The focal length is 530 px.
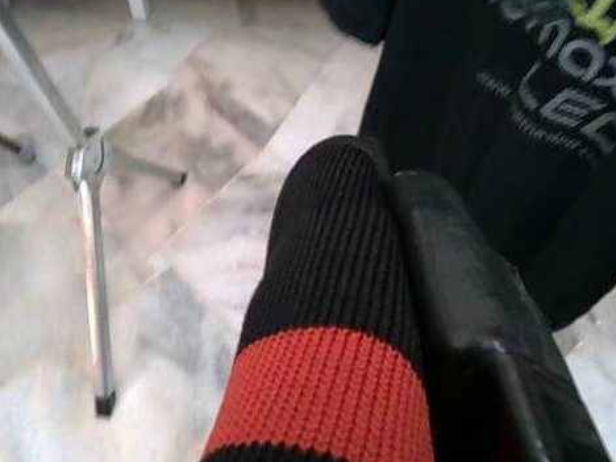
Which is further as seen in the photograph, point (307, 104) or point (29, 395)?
point (307, 104)

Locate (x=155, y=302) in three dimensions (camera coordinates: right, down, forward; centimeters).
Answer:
(-25.9, 12.0, 90.5)

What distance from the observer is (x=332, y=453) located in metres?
0.069

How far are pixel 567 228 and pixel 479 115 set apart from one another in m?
0.128

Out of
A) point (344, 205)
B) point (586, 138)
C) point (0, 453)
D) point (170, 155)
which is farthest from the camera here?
point (170, 155)

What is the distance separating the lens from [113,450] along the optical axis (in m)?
0.779

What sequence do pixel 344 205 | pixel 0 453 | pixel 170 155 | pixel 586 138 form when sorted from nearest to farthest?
pixel 344 205 → pixel 586 138 → pixel 0 453 → pixel 170 155

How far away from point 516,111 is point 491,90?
38 millimetres

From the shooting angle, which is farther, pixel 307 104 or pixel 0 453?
pixel 307 104

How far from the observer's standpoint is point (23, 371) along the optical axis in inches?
33.04

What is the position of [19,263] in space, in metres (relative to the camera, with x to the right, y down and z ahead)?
(-0.518, 0.059, 0.940)

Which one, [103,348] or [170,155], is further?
[170,155]

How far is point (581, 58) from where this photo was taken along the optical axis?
15.17 inches

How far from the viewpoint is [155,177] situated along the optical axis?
0.957 meters

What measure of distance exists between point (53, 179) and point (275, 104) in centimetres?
48.9

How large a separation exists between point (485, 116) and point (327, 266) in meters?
0.470

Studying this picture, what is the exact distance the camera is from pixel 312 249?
0.066 metres

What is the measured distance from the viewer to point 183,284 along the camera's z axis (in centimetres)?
92.5

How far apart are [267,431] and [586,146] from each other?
44.2cm

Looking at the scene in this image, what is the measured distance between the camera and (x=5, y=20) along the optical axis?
506mm

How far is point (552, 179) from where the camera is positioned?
0.468m

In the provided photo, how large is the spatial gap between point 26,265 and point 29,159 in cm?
25.2

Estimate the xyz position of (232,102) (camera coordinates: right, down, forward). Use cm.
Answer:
(-17.0, -28.9, 117.8)
